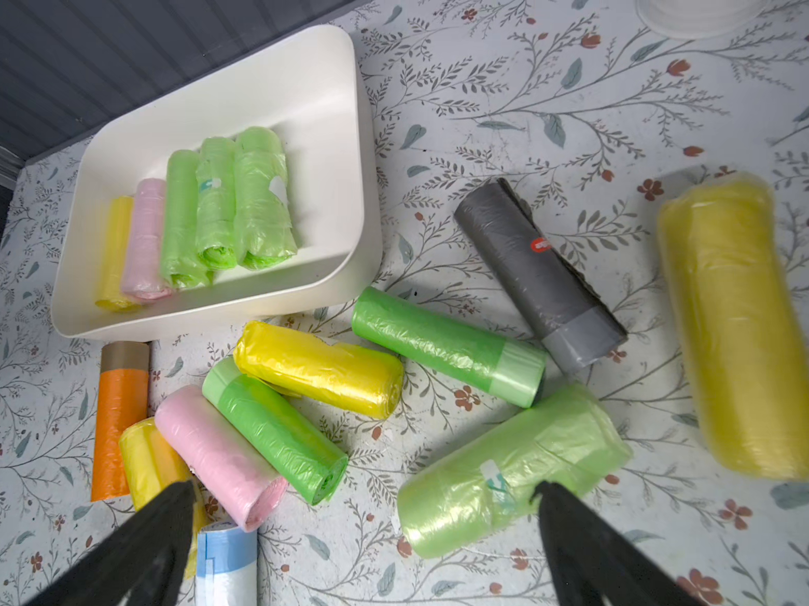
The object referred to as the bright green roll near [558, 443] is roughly 14 centimeters long.
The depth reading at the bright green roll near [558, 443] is 21 centimeters.
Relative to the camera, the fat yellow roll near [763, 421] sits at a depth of 19 centimeters.
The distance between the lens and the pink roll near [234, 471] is 28 centimeters.
